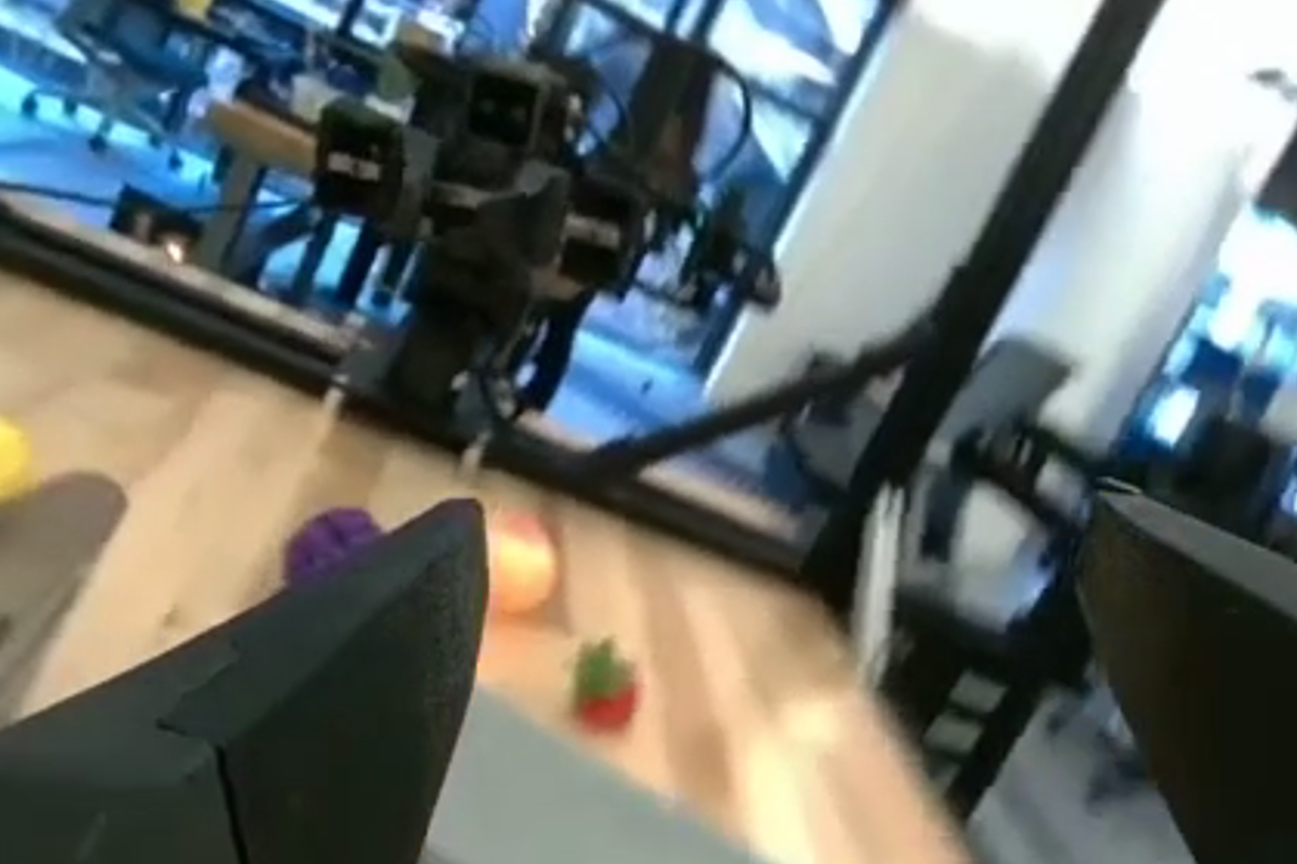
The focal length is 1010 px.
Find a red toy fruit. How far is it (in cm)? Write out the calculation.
Pixel: (602, 673)
Endpoints: (606, 639), (606, 732)
Size in pixels = 732 - 639 = 93 px
Real size ≈ 4.6 cm
Depth = focal length · real size / size in pixels = 1010 · 4.6 / 93 = 50.0 cm
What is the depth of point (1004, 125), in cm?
443.9
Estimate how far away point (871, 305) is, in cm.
459.9
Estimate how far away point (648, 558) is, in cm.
73.4
